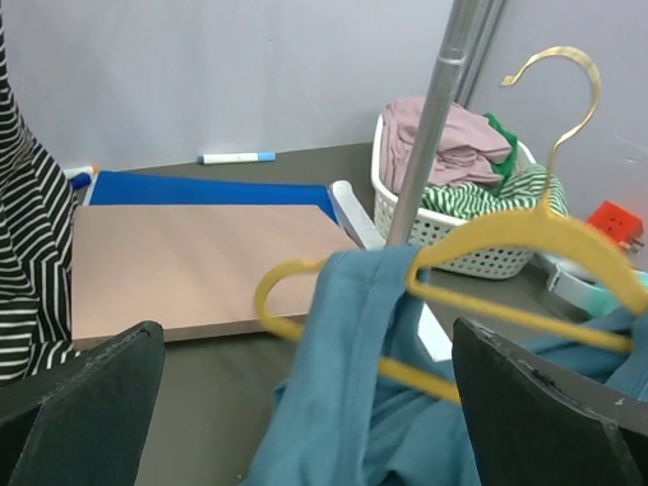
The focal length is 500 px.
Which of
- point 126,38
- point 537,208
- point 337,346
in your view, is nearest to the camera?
point 537,208

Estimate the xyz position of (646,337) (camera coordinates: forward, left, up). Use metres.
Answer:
(0.260, -0.166, -0.049)

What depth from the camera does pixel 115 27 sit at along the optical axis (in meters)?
0.59

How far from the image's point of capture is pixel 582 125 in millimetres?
794

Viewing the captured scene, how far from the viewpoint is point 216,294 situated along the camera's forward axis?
0.46 m

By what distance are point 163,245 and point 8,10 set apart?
298 mm

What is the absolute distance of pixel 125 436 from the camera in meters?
0.12

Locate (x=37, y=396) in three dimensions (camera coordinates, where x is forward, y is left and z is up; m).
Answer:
(0.085, 0.051, -0.027)

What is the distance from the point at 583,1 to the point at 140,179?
2.330 feet

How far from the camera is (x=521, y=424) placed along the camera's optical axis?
10.0 cm

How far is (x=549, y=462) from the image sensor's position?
0.291ft

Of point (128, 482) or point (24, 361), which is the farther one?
point (24, 361)

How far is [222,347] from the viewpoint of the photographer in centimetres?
45.7

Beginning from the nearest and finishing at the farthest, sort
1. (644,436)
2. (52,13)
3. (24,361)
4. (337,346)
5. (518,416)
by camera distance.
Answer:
(644,436) → (518,416) → (337,346) → (24,361) → (52,13)

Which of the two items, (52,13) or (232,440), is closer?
(232,440)

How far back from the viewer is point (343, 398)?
30.8 centimetres

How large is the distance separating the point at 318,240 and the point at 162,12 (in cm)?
33.8

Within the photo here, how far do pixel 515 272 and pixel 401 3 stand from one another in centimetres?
46.5

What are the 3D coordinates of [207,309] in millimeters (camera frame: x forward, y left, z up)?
(440, 105, -60)

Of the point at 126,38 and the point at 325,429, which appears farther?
the point at 126,38

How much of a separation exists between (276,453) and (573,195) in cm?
73.6

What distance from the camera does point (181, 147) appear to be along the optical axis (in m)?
0.72

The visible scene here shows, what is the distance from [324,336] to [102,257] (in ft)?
0.88
